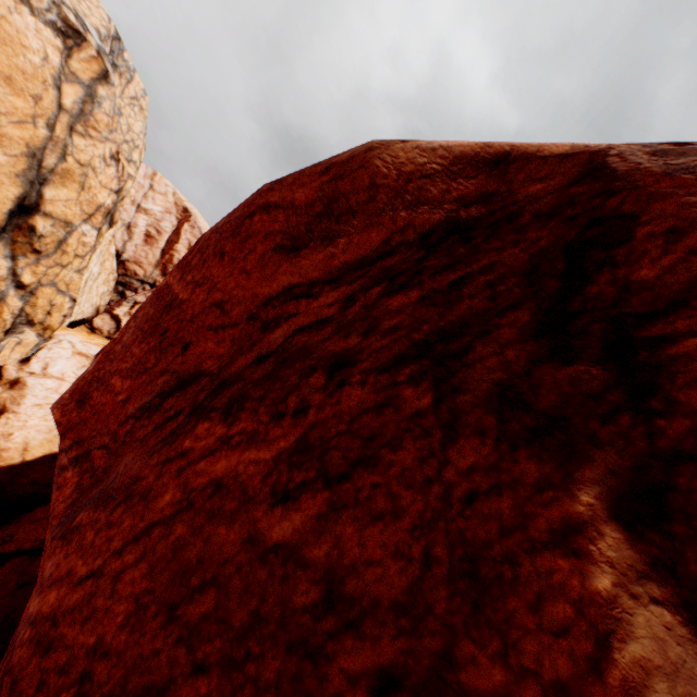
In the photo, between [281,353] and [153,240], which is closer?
[281,353]

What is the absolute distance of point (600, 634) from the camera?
1162 mm

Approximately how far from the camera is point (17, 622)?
13.6 m

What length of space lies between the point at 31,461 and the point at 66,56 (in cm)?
1846

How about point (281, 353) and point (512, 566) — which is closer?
point (512, 566)

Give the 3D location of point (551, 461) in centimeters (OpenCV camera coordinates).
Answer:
(87, 48, 150)

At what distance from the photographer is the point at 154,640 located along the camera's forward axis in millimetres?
1850

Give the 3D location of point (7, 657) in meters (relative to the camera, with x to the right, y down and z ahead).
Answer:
(-2.58, 2.33, 2.63)

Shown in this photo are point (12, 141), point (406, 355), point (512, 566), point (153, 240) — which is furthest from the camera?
point (153, 240)

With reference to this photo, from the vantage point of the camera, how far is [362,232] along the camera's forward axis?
9.32 feet

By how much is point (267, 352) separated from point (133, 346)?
6.55 ft

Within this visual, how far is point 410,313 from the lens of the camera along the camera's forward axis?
2.29 meters

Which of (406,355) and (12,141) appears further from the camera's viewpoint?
(12,141)

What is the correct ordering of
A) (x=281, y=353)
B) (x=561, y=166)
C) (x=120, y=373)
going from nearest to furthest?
1. (x=281, y=353)
2. (x=561, y=166)
3. (x=120, y=373)

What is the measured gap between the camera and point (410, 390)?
77.0 inches

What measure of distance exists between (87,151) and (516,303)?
22.7 metres

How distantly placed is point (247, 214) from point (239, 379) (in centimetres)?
146

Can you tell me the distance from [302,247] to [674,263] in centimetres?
240

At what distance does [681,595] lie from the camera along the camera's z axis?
1.22 metres

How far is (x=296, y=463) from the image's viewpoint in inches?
78.8

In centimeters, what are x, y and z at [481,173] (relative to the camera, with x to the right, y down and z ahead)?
(111, -146, 291)

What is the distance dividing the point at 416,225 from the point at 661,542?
7.70ft

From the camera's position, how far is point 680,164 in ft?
7.80
